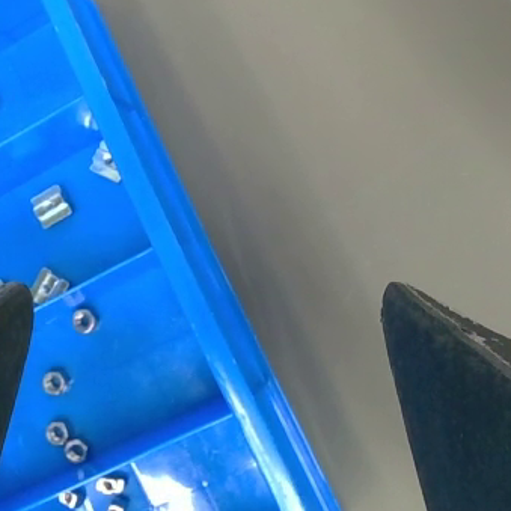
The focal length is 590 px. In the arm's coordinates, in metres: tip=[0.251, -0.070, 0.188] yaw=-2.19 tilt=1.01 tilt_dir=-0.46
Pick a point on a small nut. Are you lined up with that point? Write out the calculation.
Small nut: pixel (58, 434)
Going straight down, the gripper lands at: (287, 290)
Offset right in the picture ≈ -0.132 m
Offset up in the picture ≈ -0.083 m
Picture right, in the arm's axes = (cos(yaw), sin(yaw)) = (cos(-2.19), sin(-2.19)) = (-0.580, -0.814)
Picture up, in the arm's axes = (-sin(yaw), cos(yaw)) = (0.814, -0.580)
Move = offset right × picture right + offset up × picture up = -0.132 × (-0.580, -0.814) + (-0.083) × (0.814, -0.580) = (0.009, 0.156) m
New position = tip + move = (0.251, -0.070) + (0.009, 0.156) = (0.260, 0.086) m
Length of the move = √(0.009² + 0.156²) = 0.156 m
Lined up (within 0.02 m)? 0.156 ≥ 0.02, so no
